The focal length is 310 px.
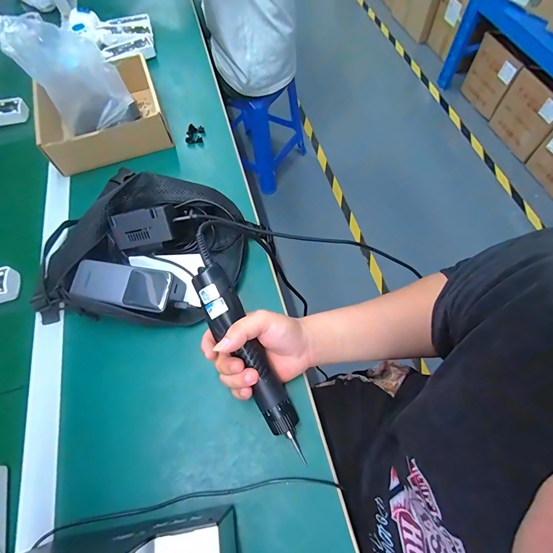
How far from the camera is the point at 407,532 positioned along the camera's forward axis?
324 millimetres

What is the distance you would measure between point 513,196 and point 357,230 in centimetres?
73.0

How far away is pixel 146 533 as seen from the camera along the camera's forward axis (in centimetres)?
27.4

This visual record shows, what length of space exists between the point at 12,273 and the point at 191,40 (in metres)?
0.655

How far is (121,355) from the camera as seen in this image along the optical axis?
412 mm

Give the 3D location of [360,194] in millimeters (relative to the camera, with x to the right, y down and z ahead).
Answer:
(367, -361, 1372)

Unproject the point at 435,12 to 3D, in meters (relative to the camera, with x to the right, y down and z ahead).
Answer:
(0.905, -1.505, 1.785)

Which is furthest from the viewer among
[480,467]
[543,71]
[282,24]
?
[543,71]

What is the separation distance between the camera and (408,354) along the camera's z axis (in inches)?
15.74

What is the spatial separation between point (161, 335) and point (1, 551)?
0.846 feet

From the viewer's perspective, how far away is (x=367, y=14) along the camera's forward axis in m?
2.207

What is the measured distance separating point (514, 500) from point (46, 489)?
1.437ft

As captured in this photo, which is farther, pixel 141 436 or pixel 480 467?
pixel 141 436

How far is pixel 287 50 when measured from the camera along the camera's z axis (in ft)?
3.422

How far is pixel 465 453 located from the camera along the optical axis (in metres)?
0.235

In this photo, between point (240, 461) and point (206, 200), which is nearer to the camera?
point (240, 461)

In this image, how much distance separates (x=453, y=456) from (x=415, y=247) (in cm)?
125.5

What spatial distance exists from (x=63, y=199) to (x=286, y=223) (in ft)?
4.176

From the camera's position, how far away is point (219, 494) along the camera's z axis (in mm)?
335

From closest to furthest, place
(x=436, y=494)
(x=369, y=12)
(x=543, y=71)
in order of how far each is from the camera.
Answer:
(x=436, y=494)
(x=543, y=71)
(x=369, y=12)

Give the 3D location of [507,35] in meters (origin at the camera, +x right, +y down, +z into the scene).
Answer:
(1.004, -1.049, 1.363)

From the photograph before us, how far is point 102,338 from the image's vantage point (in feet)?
1.377

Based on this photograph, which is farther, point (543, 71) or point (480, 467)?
point (543, 71)
